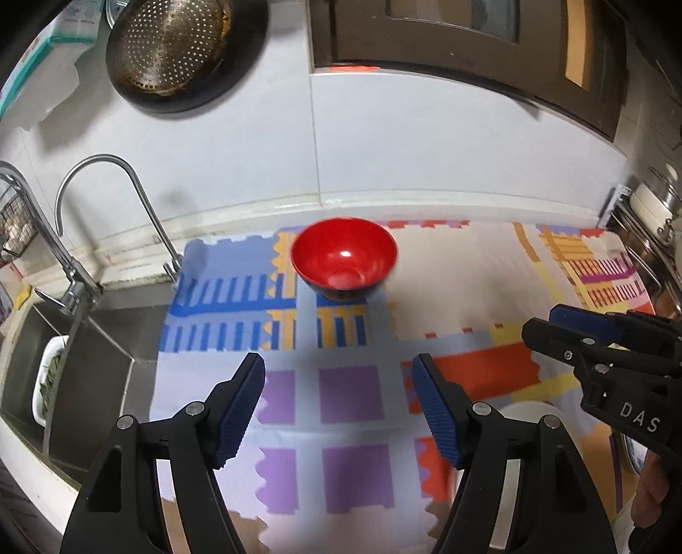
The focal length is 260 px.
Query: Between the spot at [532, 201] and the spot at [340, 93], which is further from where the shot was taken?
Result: The spot at [532, 201].
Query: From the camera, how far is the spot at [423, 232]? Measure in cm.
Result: 38.8 centimetres.
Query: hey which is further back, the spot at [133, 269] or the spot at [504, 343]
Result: The spot at [133, 269].
